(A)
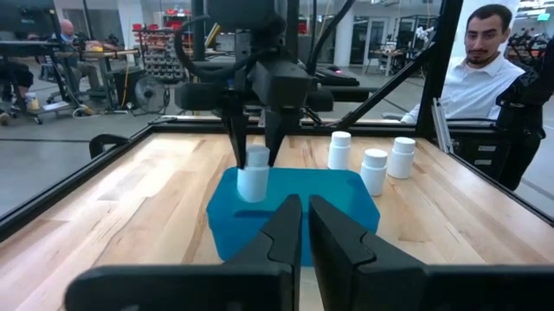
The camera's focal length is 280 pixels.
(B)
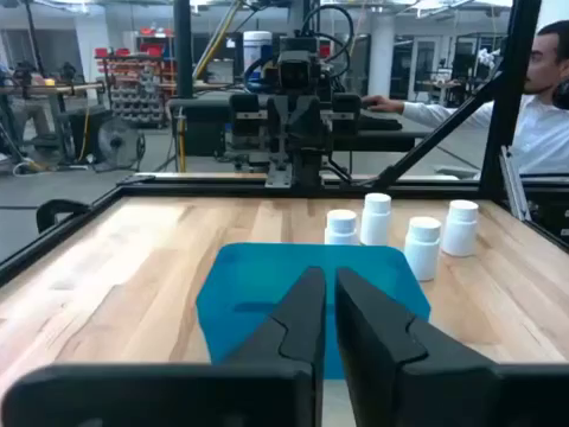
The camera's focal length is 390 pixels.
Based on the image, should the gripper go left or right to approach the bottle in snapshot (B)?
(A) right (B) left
A

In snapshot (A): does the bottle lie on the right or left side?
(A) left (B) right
B

